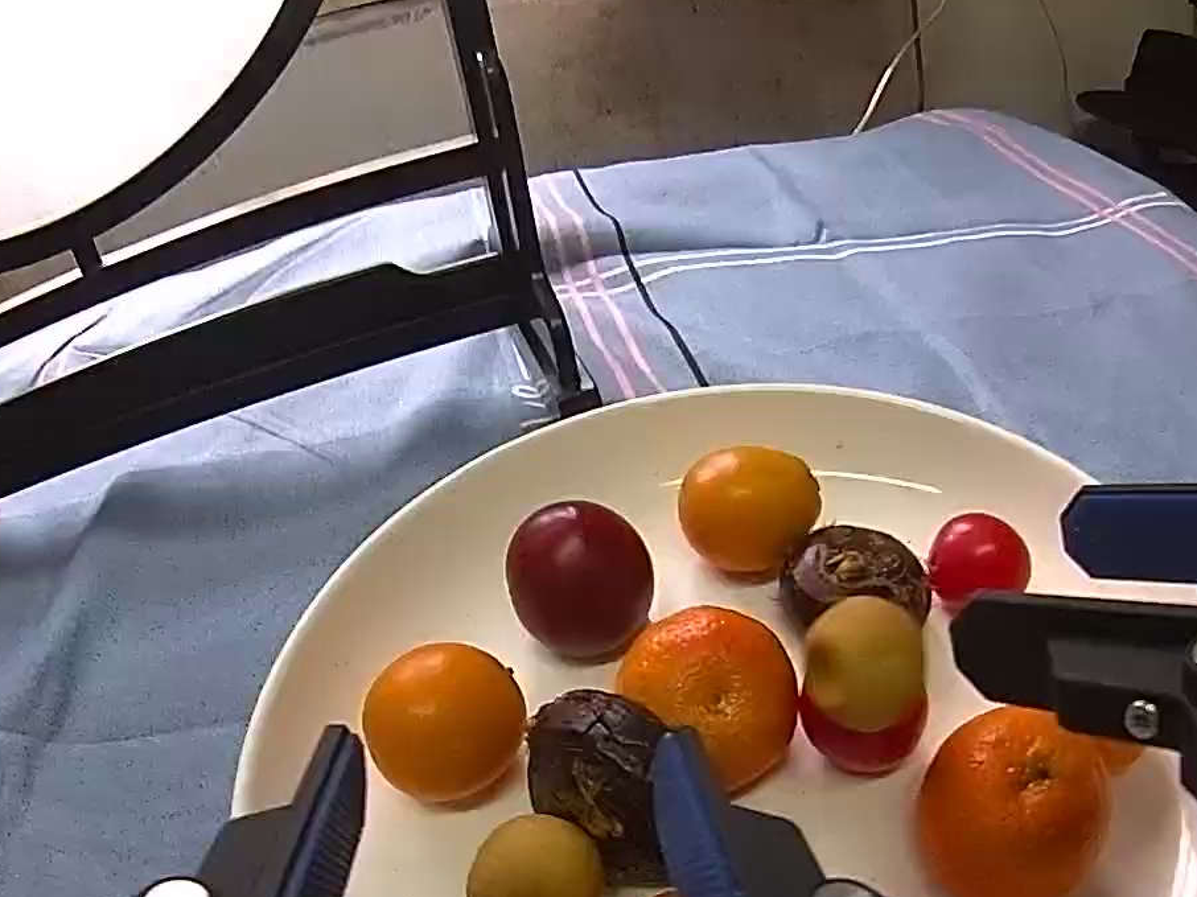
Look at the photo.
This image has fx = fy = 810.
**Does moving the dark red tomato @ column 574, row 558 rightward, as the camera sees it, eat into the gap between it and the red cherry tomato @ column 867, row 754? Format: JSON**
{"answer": "yes"}

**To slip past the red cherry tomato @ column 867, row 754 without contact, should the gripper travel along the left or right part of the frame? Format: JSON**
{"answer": "left"}

